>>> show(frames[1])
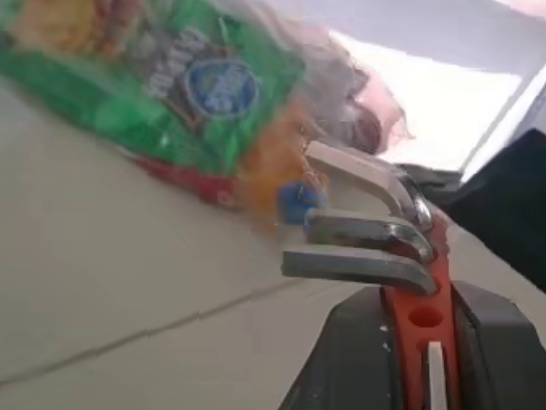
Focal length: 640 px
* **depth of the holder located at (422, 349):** 7.6 cm
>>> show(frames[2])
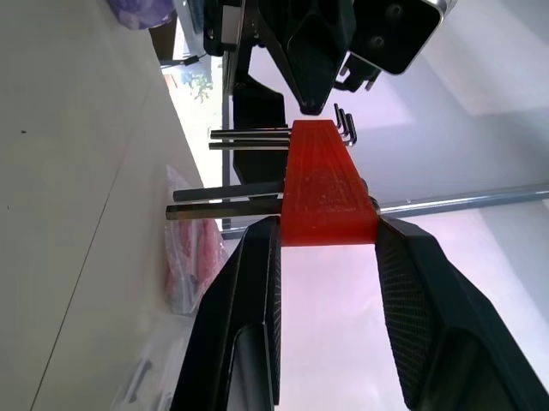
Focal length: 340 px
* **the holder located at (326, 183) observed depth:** 11.1 cm
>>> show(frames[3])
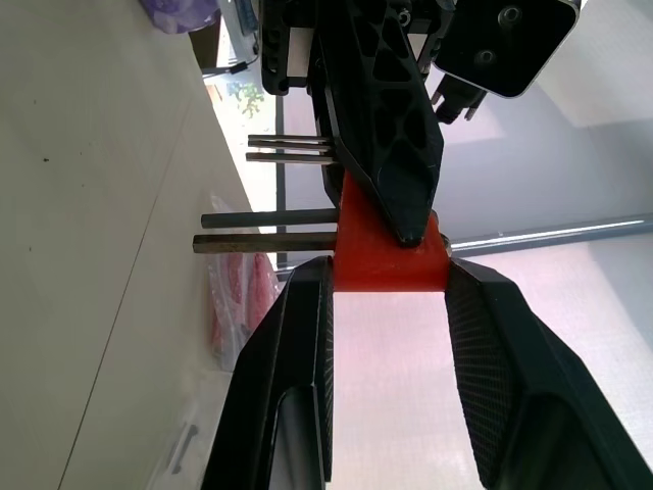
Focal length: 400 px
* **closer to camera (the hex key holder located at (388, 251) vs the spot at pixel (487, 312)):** the spot at pixel (487, 312)
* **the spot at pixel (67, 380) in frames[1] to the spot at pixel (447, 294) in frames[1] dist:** 21.3 cm
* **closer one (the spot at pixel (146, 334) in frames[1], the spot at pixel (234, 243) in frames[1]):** the spot at pixel (146, 334) in frames[1]
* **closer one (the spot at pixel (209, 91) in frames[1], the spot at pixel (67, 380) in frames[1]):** the spot at pixel (67, 380) in frames[1]
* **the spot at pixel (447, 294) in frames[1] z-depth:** 8.3 cm
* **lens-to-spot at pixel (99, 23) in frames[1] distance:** 47.6 cm
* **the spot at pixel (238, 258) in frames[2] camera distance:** 7.5 cm
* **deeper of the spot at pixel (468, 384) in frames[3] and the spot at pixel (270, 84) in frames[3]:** the spot at pixel (270, 84) in frames[3]
